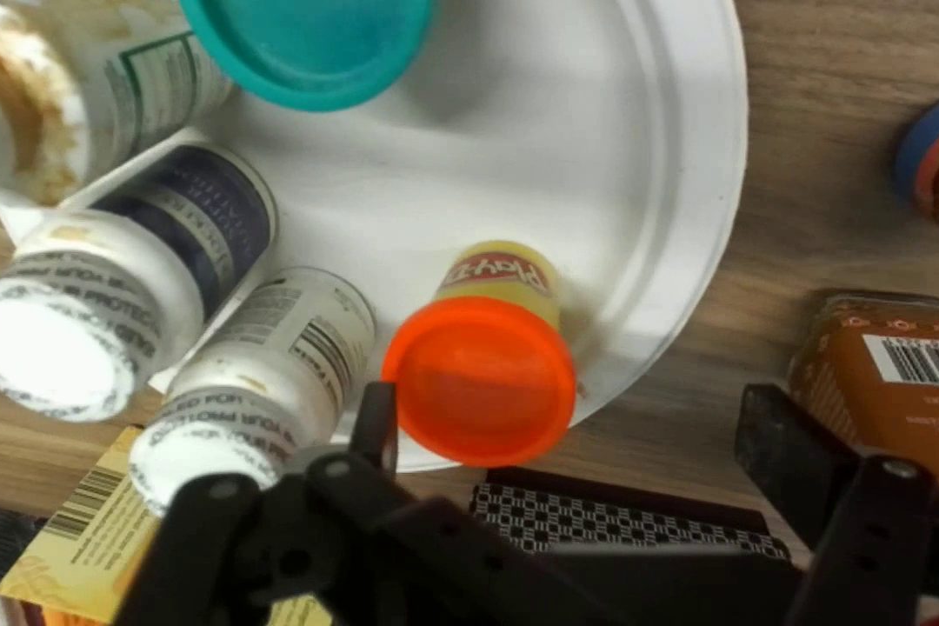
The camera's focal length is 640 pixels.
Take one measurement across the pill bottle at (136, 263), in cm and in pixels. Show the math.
Physical span ≈ 8.9 cm
Edges: (5, 394), (241, 161)
Span in pixels = √((241 − 5)² + (394 − 161)²) = 332 px
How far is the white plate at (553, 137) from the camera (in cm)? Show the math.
Physical span ≈ 13.7 cm
Edges: (279, 211), (735, 211)
Span in pixels = 735 − 279 = 456 px
Depth = focal length × physical span ÷ span in pixels = 640 × 13.7 ÷ 456 = 19.2 cm
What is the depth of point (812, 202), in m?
0.180
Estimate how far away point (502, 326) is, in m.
0.156
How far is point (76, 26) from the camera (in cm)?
12.1
